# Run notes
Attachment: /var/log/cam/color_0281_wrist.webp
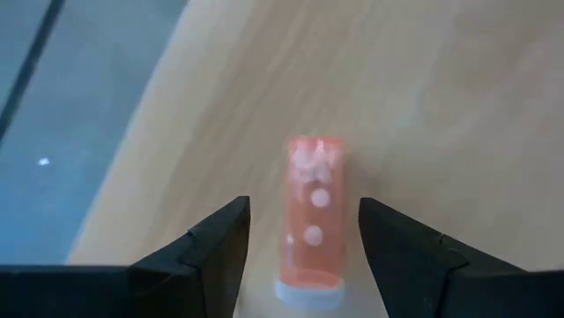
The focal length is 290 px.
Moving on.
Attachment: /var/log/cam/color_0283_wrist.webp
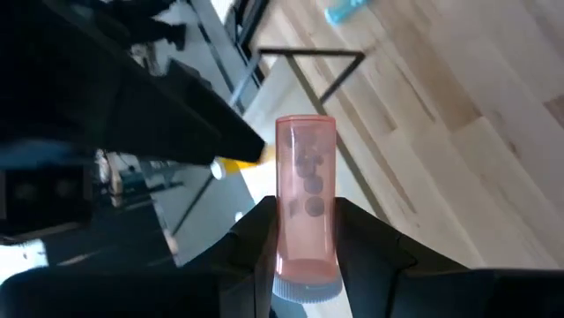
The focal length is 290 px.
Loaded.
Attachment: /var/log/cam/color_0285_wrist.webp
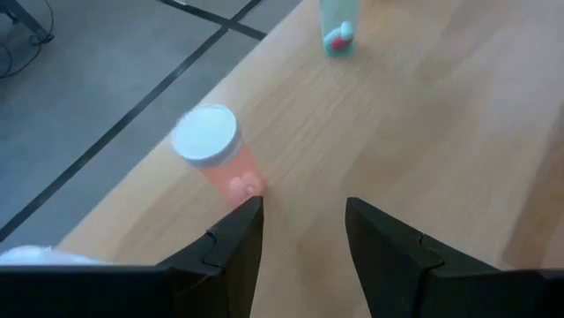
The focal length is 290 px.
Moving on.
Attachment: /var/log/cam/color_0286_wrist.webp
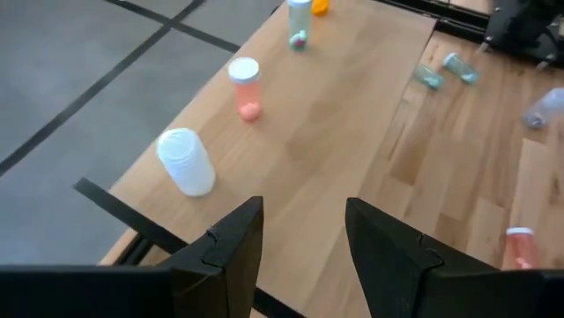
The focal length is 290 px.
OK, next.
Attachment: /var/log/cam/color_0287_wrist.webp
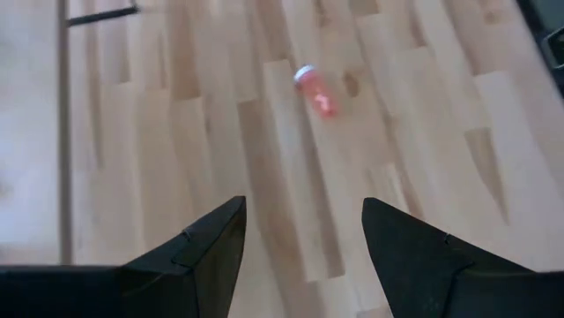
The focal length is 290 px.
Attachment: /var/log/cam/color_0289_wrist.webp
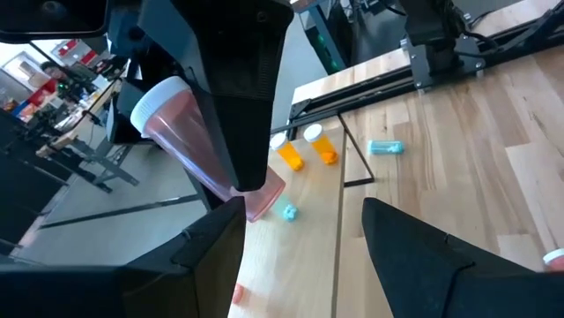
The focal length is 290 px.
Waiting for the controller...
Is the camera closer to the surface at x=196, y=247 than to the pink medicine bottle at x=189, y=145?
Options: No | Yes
Yes
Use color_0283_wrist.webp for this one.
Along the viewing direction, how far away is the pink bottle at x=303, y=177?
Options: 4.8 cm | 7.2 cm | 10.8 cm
10.8 cm
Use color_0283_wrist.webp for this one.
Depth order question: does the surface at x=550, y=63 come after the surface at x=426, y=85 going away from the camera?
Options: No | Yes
No
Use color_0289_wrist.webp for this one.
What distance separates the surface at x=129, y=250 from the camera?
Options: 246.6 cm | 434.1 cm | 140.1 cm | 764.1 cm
246.6 cm
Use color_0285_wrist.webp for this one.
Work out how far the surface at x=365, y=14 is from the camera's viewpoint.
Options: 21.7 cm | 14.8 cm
21.7 cm
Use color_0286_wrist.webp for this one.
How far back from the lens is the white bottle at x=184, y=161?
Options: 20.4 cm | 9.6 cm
20.4 cm
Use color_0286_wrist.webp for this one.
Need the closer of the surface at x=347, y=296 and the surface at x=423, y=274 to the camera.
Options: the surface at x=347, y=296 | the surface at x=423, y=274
the surface at x=423, y=274
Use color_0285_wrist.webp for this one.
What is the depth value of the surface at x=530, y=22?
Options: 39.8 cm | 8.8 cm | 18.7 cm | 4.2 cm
18.7 cm
